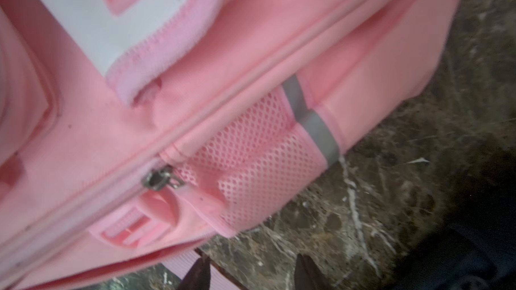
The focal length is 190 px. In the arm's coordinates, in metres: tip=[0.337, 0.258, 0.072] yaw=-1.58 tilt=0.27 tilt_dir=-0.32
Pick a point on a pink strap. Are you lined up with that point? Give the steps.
Pink strap: at (229, 287)
Where the gripper would land: (247, 208)
Offset right in the image ≈ -0.016 m
Offset up in the image ≈ -0.071 m
Image right, in the arm's axes = (cos(yaw), sin(yaw)) = (cos(-1.58), sin(-1.58)) = (-0.009, -1.000)
Image up, in the arm's axes = (-sin(yaw), cos(yaw)) = (1.000, -0.009)
Move = offset right * image right + offset up * image up = -0.016 * (-0.009, -1.000) + (-0.071) * (1.000, -0.009) = (-0.071, 0.017) m
Goal = tip + move = (0.337, 0.258) + (-0.071, 0.017) = (0.266, 0.275) m
Distance to move = sqrt((-0.071)^2 + 0.017^2) = 0.073 m
Lined up (within 0.02 m)? 0.073 >= 0.02, so no
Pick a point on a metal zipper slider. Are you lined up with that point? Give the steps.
Metal zipper slider: at (159, 179)
Where the gripper would land: (247, 208)
Offset right in the image ≈ -0.044 m
Offset up in the image ≈ 0.043 m
Image right, in the arm's axes = (cos(yaw), sin(yaw)) = (cos(-1.58), sin(-1.58)) = (-0.009, -1.000)
Image up, in the arm's axes = (-sin(yaw), cos(yaw)) = (1.000, -0.009)
Move = offset right * image right + offset up * image up = -0.044 * (-0.009, -1.000) + 0.043 * (1.000, -0.009) = (0.043, 0.044) m
Goal = tip + move = (0.337, 0.258) + (0.043, 0.044) = (0.380, 0.302) m
Distance to move = sqrt(0.043^2 + 0.044^2) = 0.062 m
Lined up (within 0.02 m)? 0.062 >= 0.02, so no
